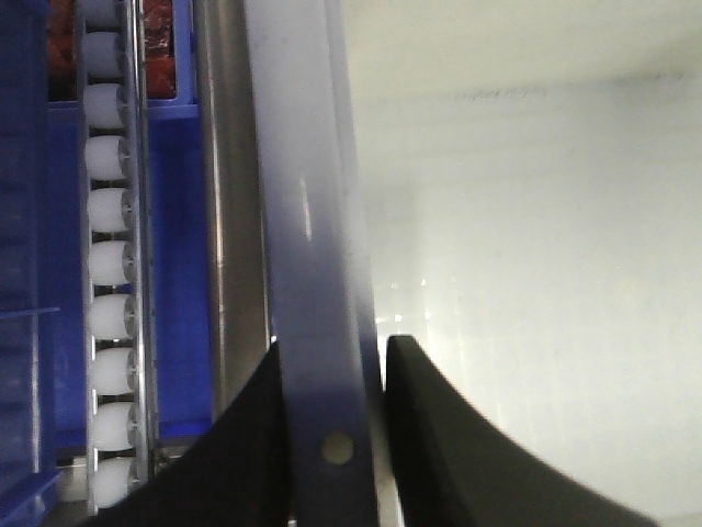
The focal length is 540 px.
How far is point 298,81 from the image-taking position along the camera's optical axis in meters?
0.096

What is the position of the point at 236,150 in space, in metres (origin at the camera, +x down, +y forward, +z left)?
(-0.049, 0.306, 0.057)

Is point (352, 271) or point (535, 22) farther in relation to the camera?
point (535, 22)

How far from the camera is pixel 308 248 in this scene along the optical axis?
93mm

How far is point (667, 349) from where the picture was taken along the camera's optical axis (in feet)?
1.034

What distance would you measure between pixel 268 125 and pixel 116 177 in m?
0.307

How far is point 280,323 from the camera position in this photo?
0.309ft

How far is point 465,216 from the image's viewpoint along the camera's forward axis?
316 mm

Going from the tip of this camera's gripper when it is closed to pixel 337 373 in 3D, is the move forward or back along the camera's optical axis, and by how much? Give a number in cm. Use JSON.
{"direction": "back", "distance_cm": 2.7}

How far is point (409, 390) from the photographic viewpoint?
96 mm

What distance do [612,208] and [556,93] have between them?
0.075m

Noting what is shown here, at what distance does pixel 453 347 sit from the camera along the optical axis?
0.307 m

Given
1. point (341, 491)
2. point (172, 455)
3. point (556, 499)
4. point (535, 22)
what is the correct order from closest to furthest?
point (556, 499)
point (341, 491)
point (535, 22)
point (172, 455)

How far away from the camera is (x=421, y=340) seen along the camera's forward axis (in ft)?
0.860

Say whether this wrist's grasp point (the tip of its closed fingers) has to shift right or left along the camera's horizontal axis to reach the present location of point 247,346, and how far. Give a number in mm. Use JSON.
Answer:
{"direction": "left", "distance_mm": 51}

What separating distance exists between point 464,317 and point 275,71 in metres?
0.240

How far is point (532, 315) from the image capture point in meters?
0.311

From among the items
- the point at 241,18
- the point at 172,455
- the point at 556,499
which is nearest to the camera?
the point at 556,499

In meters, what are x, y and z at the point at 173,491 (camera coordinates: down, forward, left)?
(0.031, 0.066, 0.020)

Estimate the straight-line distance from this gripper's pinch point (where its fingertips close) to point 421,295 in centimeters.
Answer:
19.5

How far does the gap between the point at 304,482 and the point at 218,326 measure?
209mm

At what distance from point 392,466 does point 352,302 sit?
4.0 centimetres

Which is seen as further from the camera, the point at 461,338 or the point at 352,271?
the point at 461,338

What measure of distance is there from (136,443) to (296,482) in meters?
0.306

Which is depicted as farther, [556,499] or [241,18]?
[241,18]

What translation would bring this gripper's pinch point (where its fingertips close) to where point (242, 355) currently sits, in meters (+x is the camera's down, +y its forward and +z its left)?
(0.037, 0.188, 0.054)

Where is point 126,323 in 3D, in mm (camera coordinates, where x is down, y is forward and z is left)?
(56, 354, 137)
